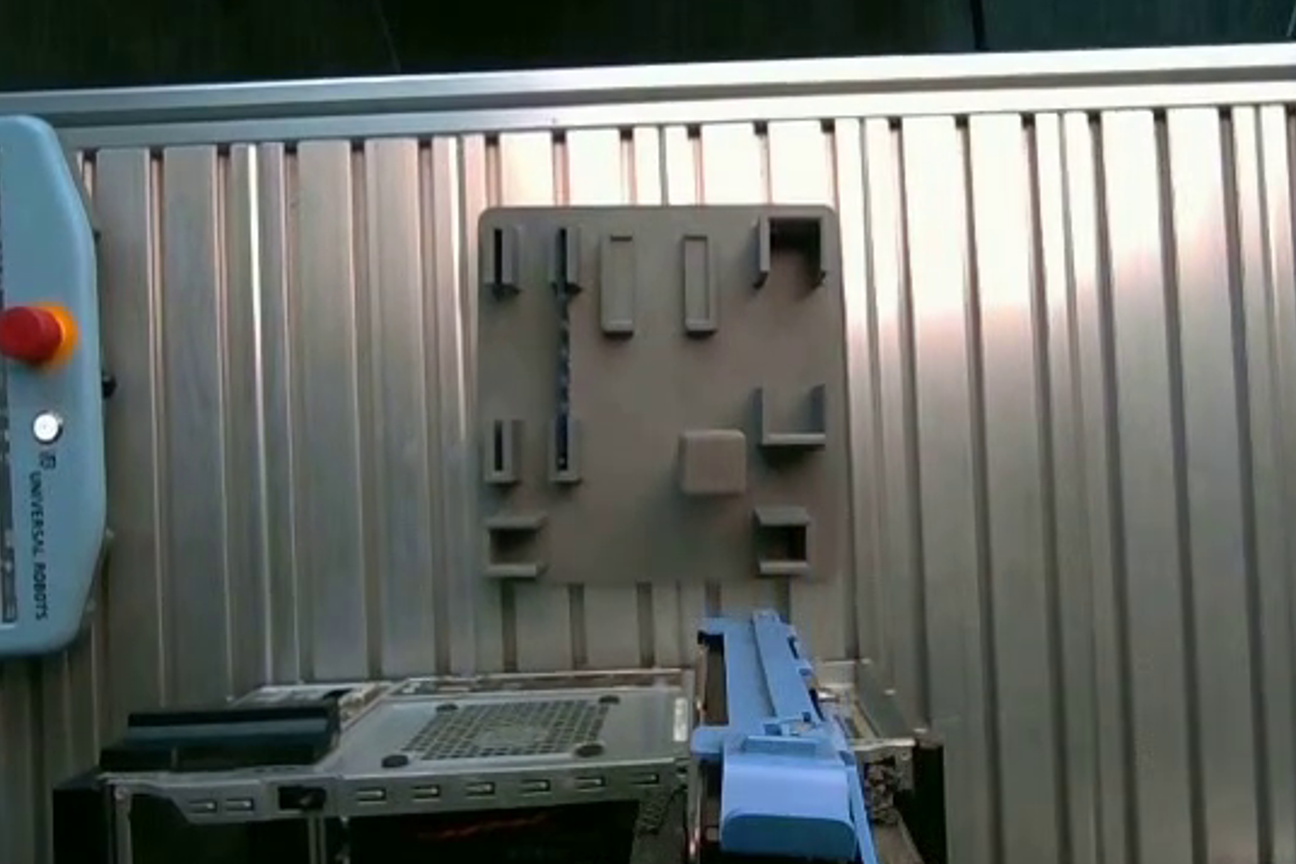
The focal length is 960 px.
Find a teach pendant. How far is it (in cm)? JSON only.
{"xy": [13, 397], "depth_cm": 51.0}
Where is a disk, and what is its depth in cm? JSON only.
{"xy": [773, 771], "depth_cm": 12.9}
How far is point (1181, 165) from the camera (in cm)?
56.3
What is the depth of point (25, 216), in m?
0.51
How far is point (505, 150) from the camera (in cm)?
55.8
